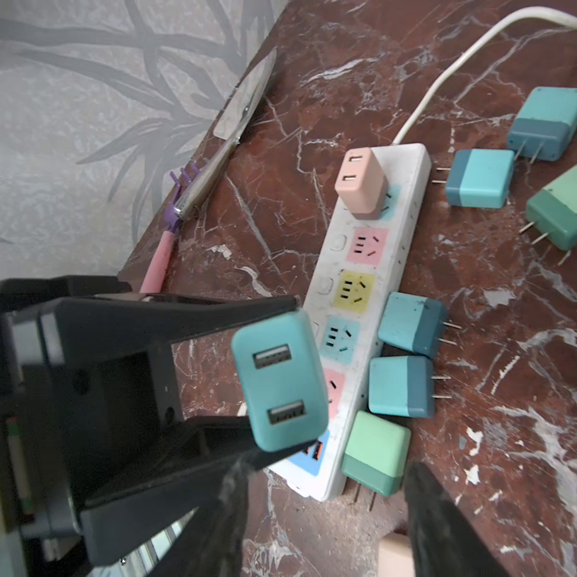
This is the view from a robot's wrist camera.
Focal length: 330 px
[request] What width must the gripper clear to close on the blue socket block at (274, 351)? Roughly is fine. Say it as you would aloud.
[reply] twenty-seven millimetres
[request] Along whichever side is longest, how long is the blue socket block at (274, 351)? Roughly is fine. Say it as you would aloud.
[reply] forty millimetres
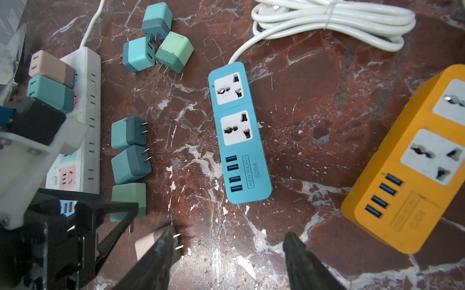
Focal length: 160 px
[request] What width must the gripper clear to close on the blue power strip at (247, 182)? Roughly is fine. Say it as you would aloud.
[reply] forty-nine millimetres
[request] Along whichever side is longest, how long is the blue power strip at (247, 182)? Roughly is fine. Say it as you would aloud.
[reply] one hundred fifty-eight millimetres
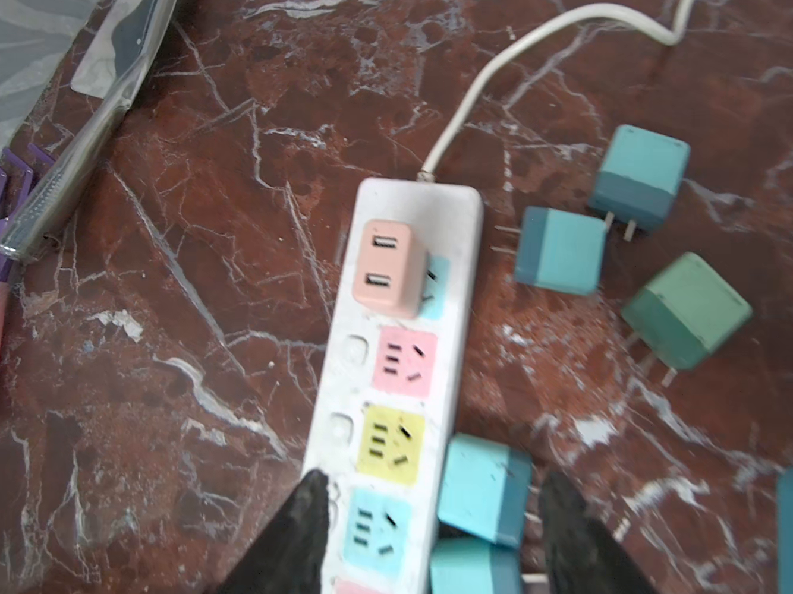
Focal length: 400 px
[request] What width must the gripper clear to close on the teal plug at (485, 486)? Roughly is fine. Say it as you would aloud.
[reply] forty-five millimetres
